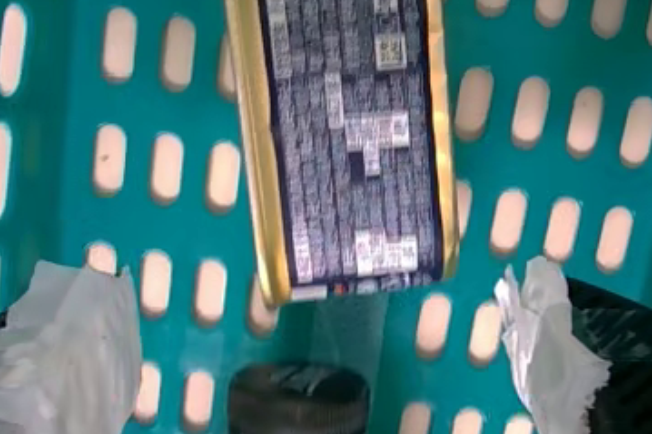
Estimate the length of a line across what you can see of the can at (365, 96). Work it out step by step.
Physical size ≈ 4.9 cm
Opposite edges: (240, 109), (445, 88)
Size in pixels = √((445 − 240)² + (109 − 88)²) = 206 px
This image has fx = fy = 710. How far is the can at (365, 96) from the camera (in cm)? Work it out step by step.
Depth = focal length × physical size / size in pixels = 710 × 4.9 / 206 = 16.9 cm
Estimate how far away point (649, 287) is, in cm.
23.4
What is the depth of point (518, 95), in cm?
21.9
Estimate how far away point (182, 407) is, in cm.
23.6
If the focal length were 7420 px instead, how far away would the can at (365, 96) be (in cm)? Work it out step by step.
Depth = focal length × physical size / size in pixels = 7420 × 4.9 / 206 = 176.5 cm
